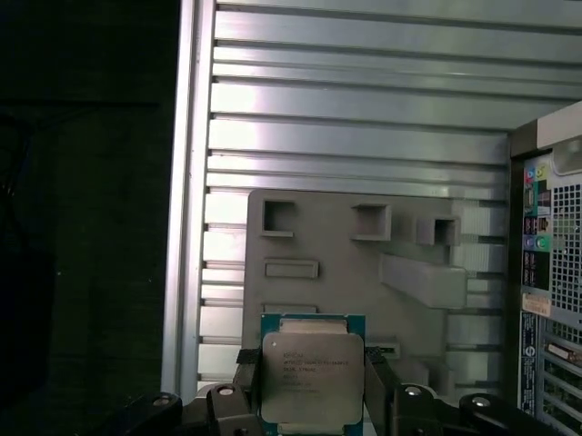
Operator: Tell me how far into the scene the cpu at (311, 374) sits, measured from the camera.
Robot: The cpu at (311, 374) is at a depth of 14.9 cm.
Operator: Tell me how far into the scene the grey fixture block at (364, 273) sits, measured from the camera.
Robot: The grey fixture block at (364, 273) is at a depth of 38.2 cm.
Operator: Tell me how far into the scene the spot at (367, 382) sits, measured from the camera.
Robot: The spot at (367, 382) is at a depth of 14.3 cm.
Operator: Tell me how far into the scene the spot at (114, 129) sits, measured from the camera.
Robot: The spot at (114, 129) is at a depth of 120.0 cm.
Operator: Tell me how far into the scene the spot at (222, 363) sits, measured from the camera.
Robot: The spot at (222, 363) is at a depth of 38.1 cm.
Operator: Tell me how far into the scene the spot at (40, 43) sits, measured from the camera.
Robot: The spot at (40, 43) is at a depth of 119.3 cm.
